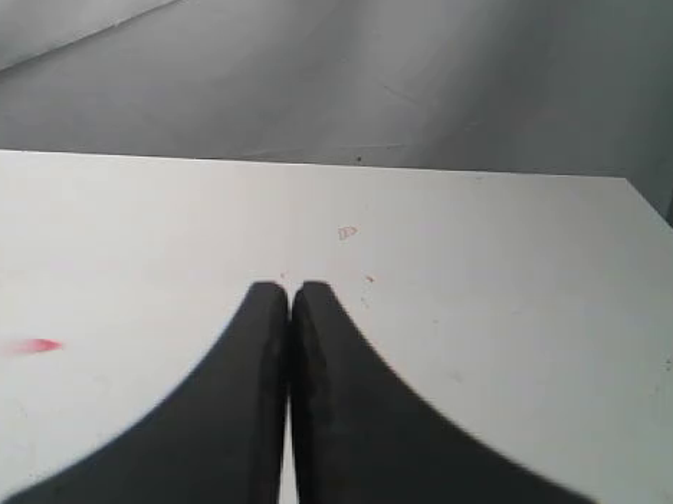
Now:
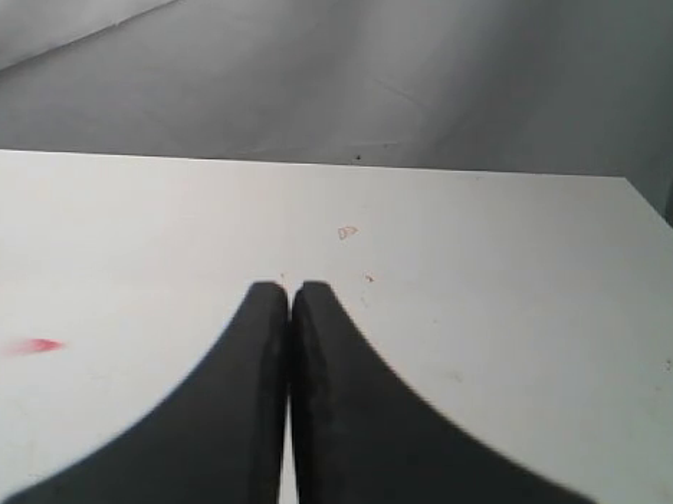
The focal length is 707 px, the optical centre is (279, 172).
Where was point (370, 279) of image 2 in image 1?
[371, 279]
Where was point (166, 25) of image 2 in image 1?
[165, 25]
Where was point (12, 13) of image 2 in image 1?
[11, 14]
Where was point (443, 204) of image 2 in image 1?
[444, 205]
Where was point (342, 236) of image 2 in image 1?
[343, 236]
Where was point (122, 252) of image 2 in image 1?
[123, 252]
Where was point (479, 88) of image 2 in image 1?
[479, 89]
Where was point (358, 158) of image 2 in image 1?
[358, 159]
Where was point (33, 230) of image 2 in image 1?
[33, 230]
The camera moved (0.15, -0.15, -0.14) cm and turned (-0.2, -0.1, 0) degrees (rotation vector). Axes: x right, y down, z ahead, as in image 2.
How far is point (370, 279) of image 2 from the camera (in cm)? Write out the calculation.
In image 1: (371, 279)
Lens distortion: small
Corrected for the turn = (371, 279) rotated by (0.2, 0.1, 0) degrees = (372, 277)
Disparity in x = 372 - 370 = 2 px, too small to triangulate
Depth by eye ~ 51.6 cm
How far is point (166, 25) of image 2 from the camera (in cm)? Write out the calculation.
In image 1: (165, 25)
Lens distortion: small
Corrected for the turn = (165, 25) rotated by (0.2, 0.1, 0) degrees = (166, 22)
Disparity in y = 22 - 25 = -3 px, too small to triangulate
Depth by eye ~ 90.4 cm
